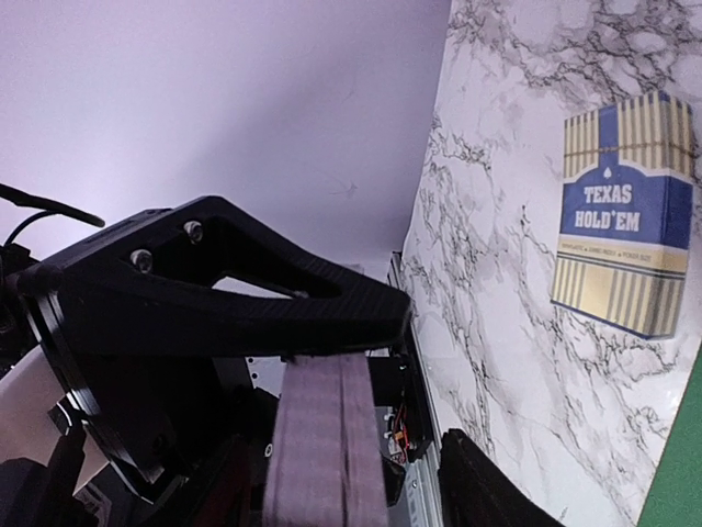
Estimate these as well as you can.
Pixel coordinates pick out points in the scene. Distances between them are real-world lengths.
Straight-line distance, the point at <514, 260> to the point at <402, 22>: 34 cm.
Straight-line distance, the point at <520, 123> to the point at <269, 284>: 22 cm.
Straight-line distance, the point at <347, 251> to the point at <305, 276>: 51 cm.
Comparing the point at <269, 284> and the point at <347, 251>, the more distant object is the point at <347, 251>.
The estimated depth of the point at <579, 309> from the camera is 14 cm.
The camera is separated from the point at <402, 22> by 40 cm.
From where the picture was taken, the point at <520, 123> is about 23 cm away.
